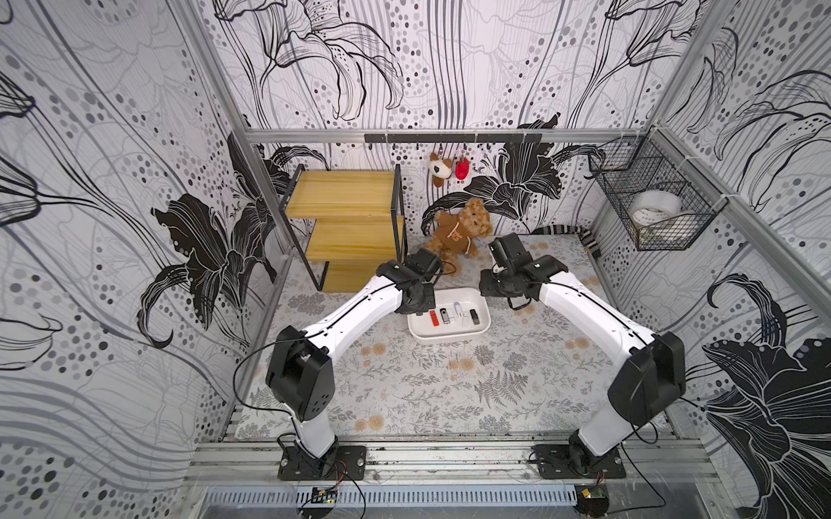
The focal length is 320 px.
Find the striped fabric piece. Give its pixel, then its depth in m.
(586, 235), 1.231 m
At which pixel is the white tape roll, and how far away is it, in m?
(652, 206), 0.735 m
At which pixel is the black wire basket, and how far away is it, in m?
(664, 200), 0.739 m
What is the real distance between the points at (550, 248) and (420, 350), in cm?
64.6
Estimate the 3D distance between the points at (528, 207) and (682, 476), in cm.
86.4
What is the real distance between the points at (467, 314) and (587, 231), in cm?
61.2
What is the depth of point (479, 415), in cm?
82.6
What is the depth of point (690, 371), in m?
0.812
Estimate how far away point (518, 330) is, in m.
0.987
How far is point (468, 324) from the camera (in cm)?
99.8
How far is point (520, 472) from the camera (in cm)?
73.9
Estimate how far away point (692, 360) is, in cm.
80.5
